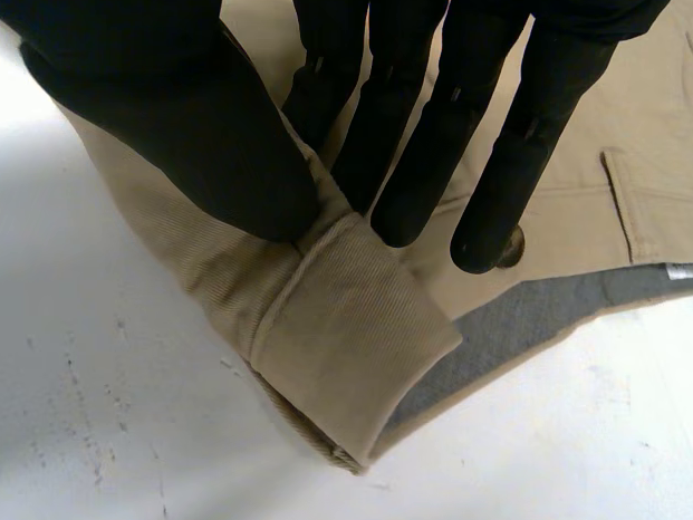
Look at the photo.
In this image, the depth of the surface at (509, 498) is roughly 166 mm.
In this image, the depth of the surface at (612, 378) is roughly 205 mm.
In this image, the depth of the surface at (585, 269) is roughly 204 mm.
